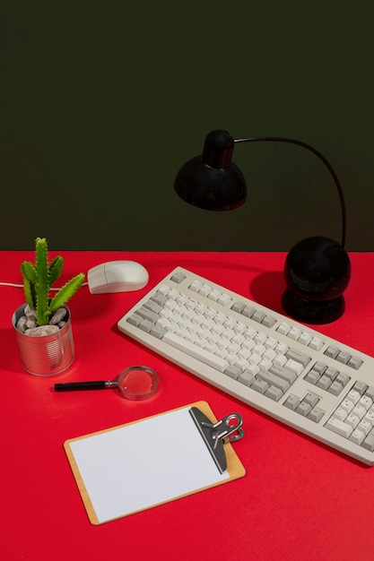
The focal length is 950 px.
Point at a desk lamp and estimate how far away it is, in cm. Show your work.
Pixel: (303, 259)
Opposite edges: (203, 150), (343, 311)
Size in pixels = √((343 − 203)² + (311 − 150)²) = 213 px
True size ≈ 34.4 cm
Depth = focal length × true size / size in pixels = 950 × 34.4 / 213 = 153.4 cm
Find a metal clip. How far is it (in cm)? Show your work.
Pixel: (218, 434)
Opposite edges: (195, 407), (226, 469)
Size in pixels = √((226 − 195)² + (469 − 407)²) = 69 px
True size ≈ 10.0 cm
Depth = focal length × true size / size in pixels = 950 × 10.0 / 69 = 137.7 cm
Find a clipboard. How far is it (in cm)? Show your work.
Pixel: (153, 461)
Opposite edges: (76, 482), (241, 435)
Size in pixels = √((241 − 76)² + (482 − 435)²) = 172 px
True size ≈ 24.4 cm
Depth = focal length × true size / size in pixels = 950 × 24.4 / 172 = 134.8 cm
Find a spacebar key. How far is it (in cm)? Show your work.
Pixel: (195, 351)
Opposite edges: (164, 335), (226, 367)
Size in pixels = √((226 − 164)² + (367 − 335)²) = 70 px
True size ≈ 10.8 cm
Depth = focal length × true size / size in pixels = 950 × 10.8 / 70 = 146.6 cm
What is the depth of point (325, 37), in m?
1.740
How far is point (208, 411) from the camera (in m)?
1.419
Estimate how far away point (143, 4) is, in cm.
173.7
